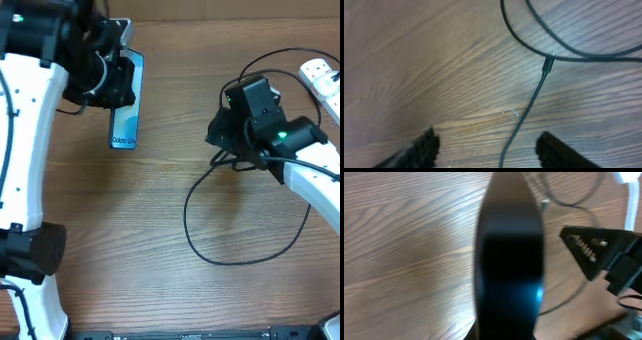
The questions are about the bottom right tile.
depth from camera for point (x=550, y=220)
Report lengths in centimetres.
40.3 cm
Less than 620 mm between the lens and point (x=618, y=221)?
yes
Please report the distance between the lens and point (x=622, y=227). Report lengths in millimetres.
476 mm
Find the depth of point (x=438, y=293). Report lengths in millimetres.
353 mm
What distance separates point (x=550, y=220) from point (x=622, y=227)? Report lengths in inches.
9.9 in
